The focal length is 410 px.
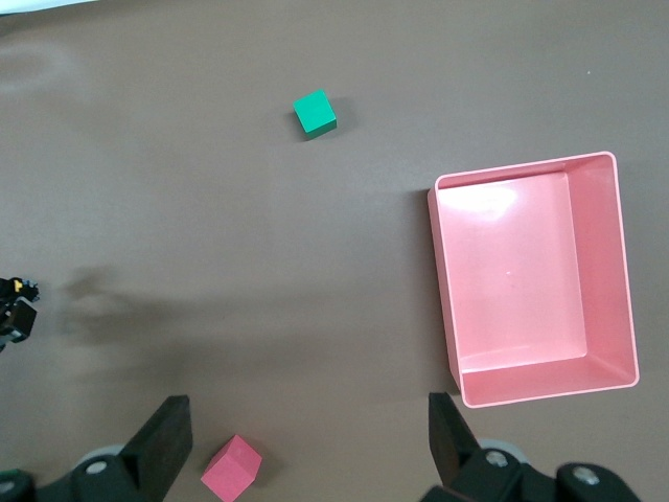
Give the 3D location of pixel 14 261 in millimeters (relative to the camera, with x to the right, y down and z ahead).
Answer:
(-527, 15, 653)

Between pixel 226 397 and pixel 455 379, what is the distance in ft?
1.20

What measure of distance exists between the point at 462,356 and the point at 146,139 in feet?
2.00

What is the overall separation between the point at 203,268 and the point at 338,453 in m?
0.37

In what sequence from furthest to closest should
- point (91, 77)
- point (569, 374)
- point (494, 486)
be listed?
point (91, 77) > point (569, 374) > point (494, 486)

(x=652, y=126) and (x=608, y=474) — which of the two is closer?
(x=608, y=474)

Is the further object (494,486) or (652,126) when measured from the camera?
(652,126)

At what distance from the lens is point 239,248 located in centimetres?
64.5

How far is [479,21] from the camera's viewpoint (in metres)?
0.61

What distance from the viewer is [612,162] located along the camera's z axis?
53.4 cm

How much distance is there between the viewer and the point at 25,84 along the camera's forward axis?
0.64 metres

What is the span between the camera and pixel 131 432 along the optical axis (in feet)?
2.19

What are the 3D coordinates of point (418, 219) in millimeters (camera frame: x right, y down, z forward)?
(128, -53, 636)

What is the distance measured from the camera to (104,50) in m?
0.63

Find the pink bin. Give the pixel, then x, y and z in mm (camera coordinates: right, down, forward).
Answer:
(533, 278), at (311, 41, 637)

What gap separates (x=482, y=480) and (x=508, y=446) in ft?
2.18

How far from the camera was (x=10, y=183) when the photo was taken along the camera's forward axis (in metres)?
0.65

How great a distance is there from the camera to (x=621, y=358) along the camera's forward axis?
56.8cm
